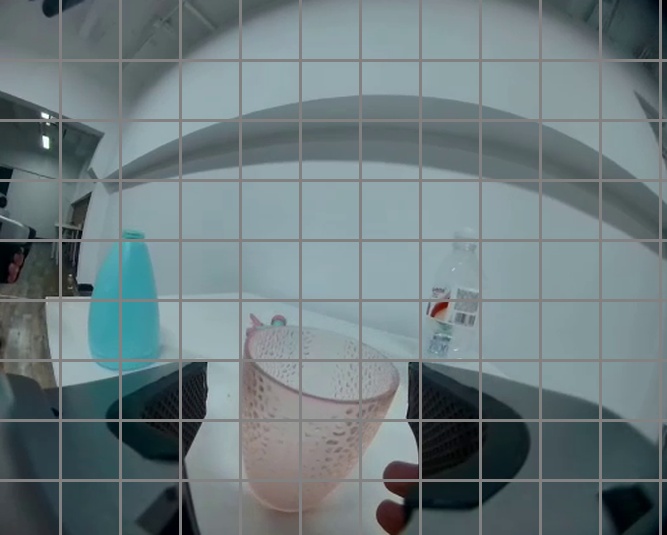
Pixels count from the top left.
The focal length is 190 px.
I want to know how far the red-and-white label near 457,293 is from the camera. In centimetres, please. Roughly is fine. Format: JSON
{"result_cm": 23}
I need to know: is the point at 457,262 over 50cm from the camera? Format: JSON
{"result": false}
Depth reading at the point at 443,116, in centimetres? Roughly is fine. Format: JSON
{"result_cm": 53}
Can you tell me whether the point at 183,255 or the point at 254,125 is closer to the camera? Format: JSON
{"result": "point at 254,125"}
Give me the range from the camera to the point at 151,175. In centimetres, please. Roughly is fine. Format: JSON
{"result_cm": 108}
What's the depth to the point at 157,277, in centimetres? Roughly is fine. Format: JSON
{"result_cm": 95}
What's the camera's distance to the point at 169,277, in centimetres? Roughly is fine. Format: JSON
{"result_cm": 91}
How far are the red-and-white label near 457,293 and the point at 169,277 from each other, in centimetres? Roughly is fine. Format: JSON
{"result_cm": 132}
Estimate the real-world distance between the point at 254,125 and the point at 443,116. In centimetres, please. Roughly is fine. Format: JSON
{"result_cm": 76}
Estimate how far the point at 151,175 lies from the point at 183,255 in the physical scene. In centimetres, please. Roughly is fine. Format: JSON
{"result_cm": 97}
